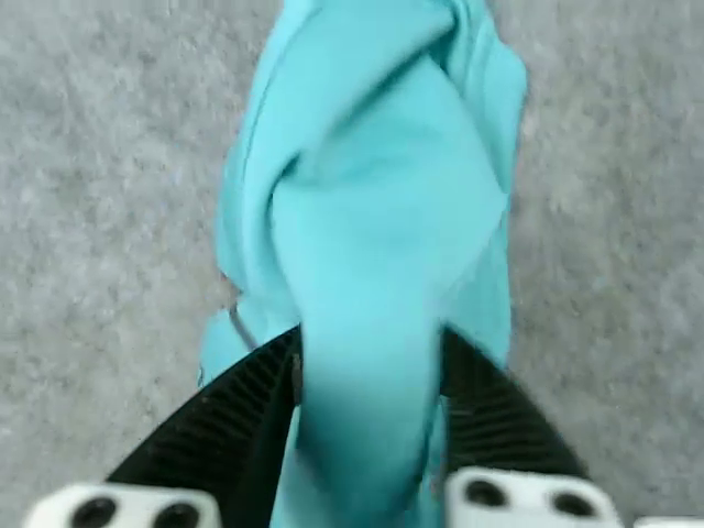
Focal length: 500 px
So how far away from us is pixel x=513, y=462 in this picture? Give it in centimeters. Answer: 8.3 cm
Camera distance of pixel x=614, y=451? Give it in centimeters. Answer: 20.1 cm
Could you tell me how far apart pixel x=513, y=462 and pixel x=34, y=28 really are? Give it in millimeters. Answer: 191 mm
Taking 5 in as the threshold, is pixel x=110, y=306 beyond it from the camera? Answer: Yes
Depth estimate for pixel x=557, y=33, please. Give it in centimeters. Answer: 16.8 cm
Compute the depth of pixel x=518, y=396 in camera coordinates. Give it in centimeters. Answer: 10.0 cm
